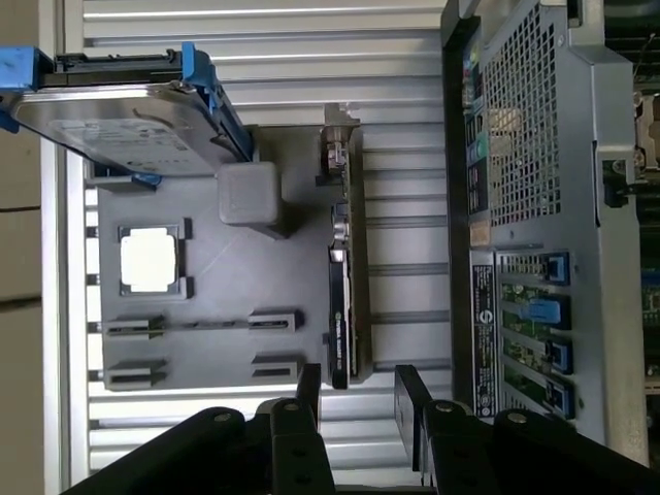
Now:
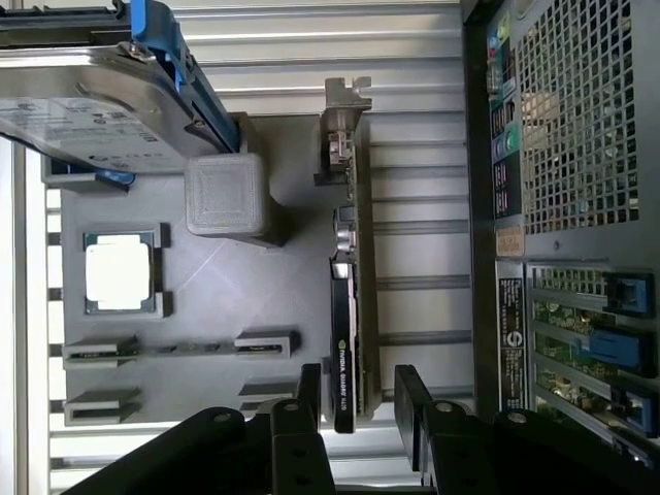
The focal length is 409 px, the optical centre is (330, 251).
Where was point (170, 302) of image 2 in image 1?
[192, 286]
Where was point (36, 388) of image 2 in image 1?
[76, 360]
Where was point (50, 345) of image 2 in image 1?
[88, 323]
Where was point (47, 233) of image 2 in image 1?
[86, 227]
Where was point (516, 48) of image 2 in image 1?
[483, 72]
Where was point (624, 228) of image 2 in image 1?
[552, 219]
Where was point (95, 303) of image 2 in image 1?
[128, 286]
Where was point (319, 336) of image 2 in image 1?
[319, 315]
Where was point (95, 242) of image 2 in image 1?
[128, 234]
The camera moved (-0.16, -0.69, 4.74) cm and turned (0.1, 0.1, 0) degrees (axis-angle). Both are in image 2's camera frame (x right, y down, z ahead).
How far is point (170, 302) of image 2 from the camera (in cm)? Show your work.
Match in image 1: (192, 286)
Lens distortion: small
With the camera's turn undone = (192, 286) rotated by (-0.1, -0.1, 0) degrees = (191, 287)
Disparity in x = 191 - 170 = 21 px
Pixels from centre = 191 - 330 = -139 px
Depth = (focal length · move right - pixels from centre · move ahead) / disparity = (409 · (-0.16) - (-139) · 4.74) / 21 = (-65.44 - (-658.86)) / 21 = 593.42 / 21 = 28.3 cm
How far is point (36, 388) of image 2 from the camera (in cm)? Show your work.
Match in image 1: (76, 360)
Lens distortion: small
With the camera's turn undone = (76, 360) rotated by (-0.1, -0.1, 0) degrees = (75, 361)
Disparity in x = 75 - 36 = 39 px
Pixels from centre = 75 - 330 = -255 px
Depth = (focal length · move right - pixels from centre · move ahead) / disparity = (409 · (-0.16) - (-255) · 4.74) / 39 = (-65.44 - (-1208.7)) / 39 = 1143.26 / 39 = 29.3 cm
